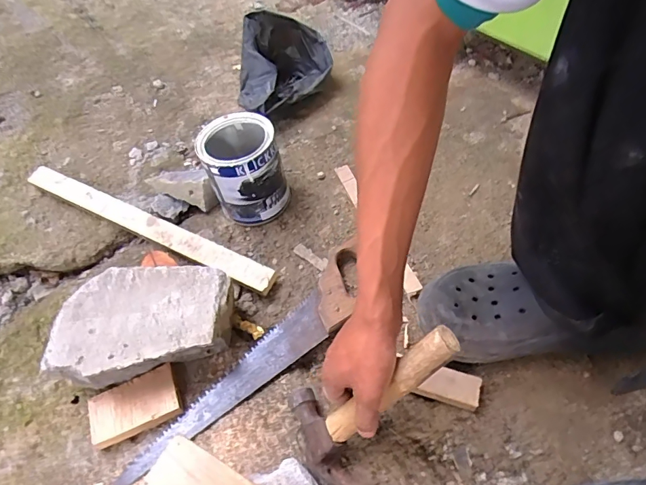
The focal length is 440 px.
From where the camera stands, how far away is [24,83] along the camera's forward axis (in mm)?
910

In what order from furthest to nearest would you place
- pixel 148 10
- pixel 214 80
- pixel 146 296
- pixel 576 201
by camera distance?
pixel 148 10 → pixel 214 80 → pixel 146 296 → pixel 576 201

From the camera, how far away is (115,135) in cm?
81.6

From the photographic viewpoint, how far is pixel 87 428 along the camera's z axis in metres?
0.513

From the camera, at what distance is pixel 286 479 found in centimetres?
41.1

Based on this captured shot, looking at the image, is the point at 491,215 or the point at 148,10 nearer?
the point at 491,215

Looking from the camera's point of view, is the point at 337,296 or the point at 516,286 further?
the point at 337,296

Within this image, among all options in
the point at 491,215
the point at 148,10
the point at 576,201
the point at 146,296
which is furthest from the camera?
the point at 148,10

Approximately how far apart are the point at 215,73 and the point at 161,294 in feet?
1.861

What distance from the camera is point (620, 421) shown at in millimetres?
485

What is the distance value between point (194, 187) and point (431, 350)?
1.489ft

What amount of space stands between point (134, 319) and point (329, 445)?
0.262m

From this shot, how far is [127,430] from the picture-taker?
19.56 inches

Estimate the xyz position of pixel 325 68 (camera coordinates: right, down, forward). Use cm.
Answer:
(0.5, -33.7, 84.7)

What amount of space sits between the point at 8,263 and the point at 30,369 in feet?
0.672

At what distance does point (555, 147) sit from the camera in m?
0.332

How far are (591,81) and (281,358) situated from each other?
0.421 metres

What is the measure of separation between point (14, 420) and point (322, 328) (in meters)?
0.387

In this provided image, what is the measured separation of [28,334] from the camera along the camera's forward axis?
591 mm

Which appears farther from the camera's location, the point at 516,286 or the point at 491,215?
the point at 491,215

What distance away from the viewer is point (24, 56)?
3.183 ft

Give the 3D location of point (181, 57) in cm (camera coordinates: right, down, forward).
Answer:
(-30.6, -39.9, 94.3)

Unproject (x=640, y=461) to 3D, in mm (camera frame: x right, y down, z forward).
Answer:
(336, 232, 462)
